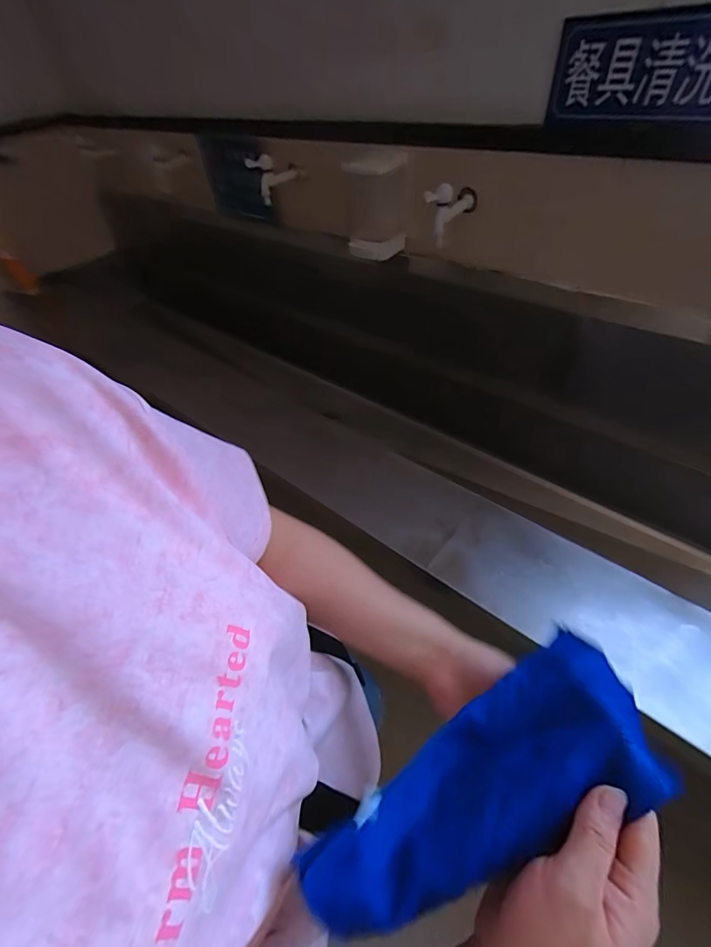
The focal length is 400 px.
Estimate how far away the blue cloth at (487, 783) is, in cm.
26.1
